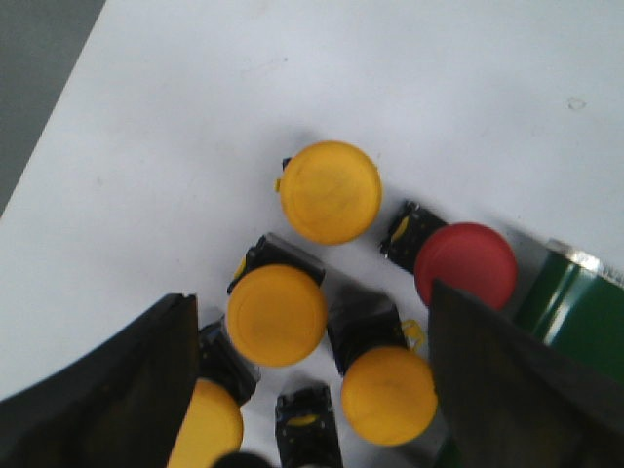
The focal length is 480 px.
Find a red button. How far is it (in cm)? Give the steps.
Location: (466, 255)
Endpoints: (417, 262), (517, 267)
Size in the image = √((517 - 417)² + (267 - 262)²) = 100 px
Physical size ≈ 3.8 cm
Distance = focal length × physical size / size in the image = 480 × 3.8 / 100 = 18.2 cm
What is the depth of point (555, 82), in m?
0.249
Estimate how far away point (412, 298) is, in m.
0.260
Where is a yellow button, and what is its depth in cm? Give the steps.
Location: (330, 185)
Endpoints: (300, 152), (361, 233)
Size in the image = √((361 - 300)² + (233 - 152)²) = 101 px
Physical size ≈ 3.8 cm
Distance = focal length × physical size / size in the image = 480 × 3.8 / 101 = 18.1 cm
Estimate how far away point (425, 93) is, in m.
0.247
